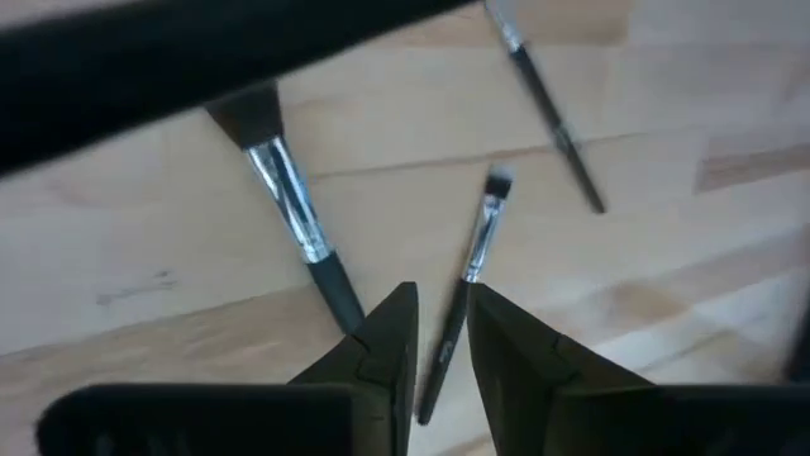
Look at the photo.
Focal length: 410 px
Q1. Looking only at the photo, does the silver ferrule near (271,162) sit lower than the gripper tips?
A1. No.

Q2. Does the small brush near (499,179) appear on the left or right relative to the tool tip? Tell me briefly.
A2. right

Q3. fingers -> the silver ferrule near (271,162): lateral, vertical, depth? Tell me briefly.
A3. 0.056 metres to the left, 0.030 metres up and 0.042 metres forward, gripper frame.

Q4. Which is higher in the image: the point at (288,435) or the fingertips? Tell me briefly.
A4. In the image, the fingertips appear higher than the point at (288,435).

